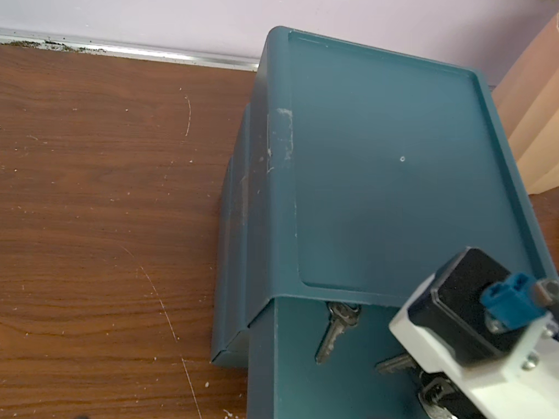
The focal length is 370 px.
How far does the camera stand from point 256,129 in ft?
0.909

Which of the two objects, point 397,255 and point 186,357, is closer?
point 397,255

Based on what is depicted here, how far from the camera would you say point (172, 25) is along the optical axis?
0.530 meters

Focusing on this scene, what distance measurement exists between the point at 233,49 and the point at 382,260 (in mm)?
470

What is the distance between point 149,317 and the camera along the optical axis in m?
0.374

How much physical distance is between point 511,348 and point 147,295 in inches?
13.11

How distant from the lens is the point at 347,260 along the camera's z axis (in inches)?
8.50

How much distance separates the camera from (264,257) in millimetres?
210

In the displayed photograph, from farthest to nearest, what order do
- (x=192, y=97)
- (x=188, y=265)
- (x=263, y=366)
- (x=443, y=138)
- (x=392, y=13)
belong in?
(x=392, y=13) > (x=192, y=97) > (x=188, y=265) > (x=443, y=138) > (x=263, y=366)

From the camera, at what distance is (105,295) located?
36.9 cm

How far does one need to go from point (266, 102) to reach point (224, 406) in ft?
0.907

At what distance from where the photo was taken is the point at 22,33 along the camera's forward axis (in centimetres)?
48.4

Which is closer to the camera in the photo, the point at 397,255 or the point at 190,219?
the point at 397,255

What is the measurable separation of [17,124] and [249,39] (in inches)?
13.89

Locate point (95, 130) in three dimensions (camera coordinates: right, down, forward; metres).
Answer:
(-0.243, -0.095, 0.454)

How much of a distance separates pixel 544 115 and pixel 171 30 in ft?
1.696

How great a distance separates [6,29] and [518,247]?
0.640 m

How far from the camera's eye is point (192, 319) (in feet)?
1.272

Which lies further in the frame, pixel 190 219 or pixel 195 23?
pixel 195 23

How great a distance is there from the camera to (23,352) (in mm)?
321

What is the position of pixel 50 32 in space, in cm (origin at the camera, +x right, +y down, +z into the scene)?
(-33.5, -24.1, 49.9)

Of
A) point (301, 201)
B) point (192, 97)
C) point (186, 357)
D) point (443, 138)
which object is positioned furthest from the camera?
point (192, 97)

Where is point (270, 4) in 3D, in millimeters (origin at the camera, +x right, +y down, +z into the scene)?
(-17, -274, 538)
